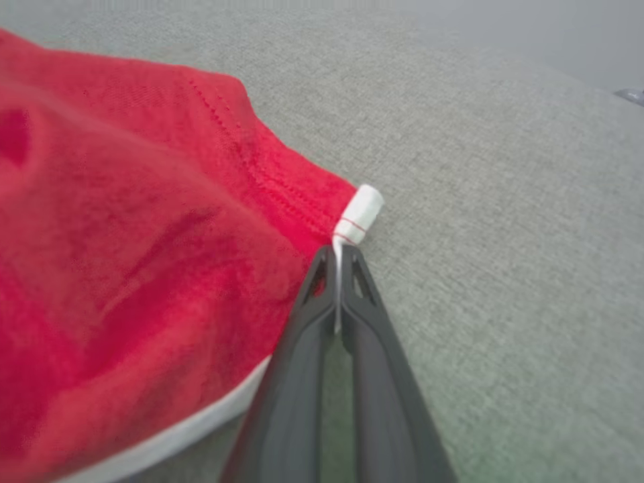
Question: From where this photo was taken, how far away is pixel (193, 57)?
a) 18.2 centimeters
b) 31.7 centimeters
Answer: a

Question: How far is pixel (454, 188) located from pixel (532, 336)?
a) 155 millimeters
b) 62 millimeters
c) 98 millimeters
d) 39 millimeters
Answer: b

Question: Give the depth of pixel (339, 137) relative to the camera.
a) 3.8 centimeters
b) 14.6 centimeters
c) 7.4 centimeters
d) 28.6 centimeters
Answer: b

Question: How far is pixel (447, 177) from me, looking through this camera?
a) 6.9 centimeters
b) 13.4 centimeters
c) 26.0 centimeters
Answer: b

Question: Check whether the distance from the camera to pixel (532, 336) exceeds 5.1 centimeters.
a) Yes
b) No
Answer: a

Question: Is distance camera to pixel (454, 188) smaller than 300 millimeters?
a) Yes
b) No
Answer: a

